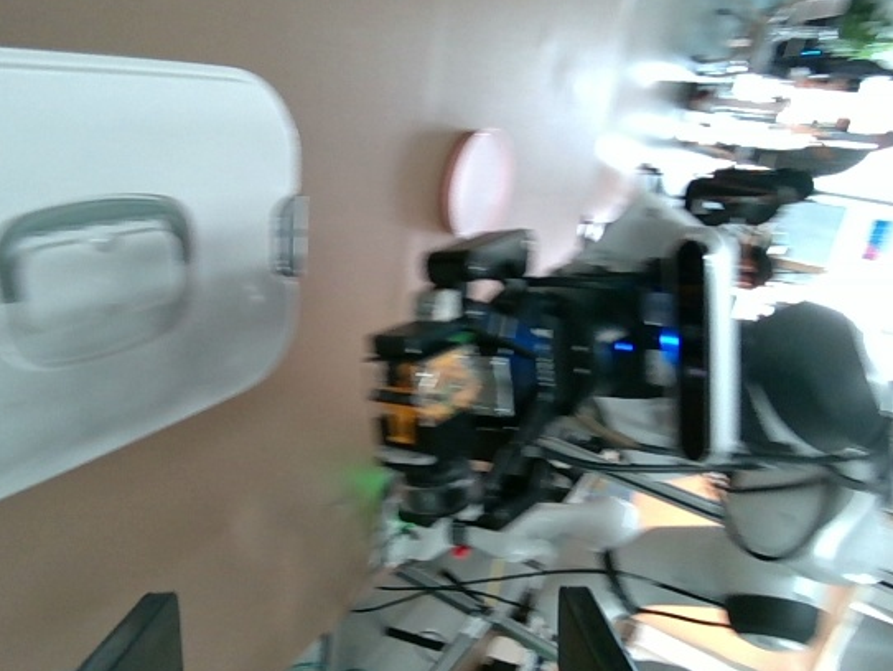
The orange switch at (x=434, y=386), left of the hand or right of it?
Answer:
right
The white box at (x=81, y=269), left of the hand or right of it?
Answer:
left
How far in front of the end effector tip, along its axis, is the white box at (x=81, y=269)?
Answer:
8.1 in
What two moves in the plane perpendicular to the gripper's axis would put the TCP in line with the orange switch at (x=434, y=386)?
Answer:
0.8 in to the right, 1.5 in up
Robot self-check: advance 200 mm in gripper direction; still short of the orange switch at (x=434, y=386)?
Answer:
no
